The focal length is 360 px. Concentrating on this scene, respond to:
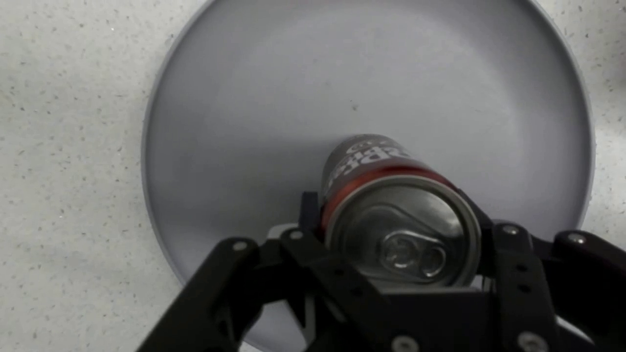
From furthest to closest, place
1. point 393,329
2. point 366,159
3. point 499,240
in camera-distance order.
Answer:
point 366,159 > point 499,240 > point 393,329

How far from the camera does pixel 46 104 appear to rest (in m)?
0.226

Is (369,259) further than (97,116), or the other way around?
(97,116)

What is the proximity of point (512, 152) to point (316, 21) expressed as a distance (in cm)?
14.2

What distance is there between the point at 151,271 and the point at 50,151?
10.2 centimetres

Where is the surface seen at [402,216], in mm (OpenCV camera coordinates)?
(31, 16, 129)

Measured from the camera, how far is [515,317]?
75mm

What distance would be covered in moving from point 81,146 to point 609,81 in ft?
1.075

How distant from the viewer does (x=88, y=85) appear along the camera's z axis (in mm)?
223

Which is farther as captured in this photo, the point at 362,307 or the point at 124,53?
the point at 124,53

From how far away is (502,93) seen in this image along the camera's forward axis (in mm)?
210

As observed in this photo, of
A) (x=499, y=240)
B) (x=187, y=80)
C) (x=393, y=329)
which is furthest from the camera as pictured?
(x=187, y=80)

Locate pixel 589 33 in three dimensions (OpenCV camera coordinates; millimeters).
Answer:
(157, -80, 206)

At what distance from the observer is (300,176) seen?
8.94 inches

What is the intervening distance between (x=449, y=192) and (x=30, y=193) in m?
0.264

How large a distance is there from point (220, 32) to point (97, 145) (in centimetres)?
11.0

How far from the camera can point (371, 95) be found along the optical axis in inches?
8.44

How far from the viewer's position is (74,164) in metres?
0.234

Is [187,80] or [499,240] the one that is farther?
[187,80]

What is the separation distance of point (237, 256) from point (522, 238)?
0.093 metres

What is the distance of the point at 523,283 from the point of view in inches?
3.39

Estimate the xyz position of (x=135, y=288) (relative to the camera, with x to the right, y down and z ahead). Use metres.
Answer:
(-0.128, 0.082, 0.252)

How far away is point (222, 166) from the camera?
0.745 feet
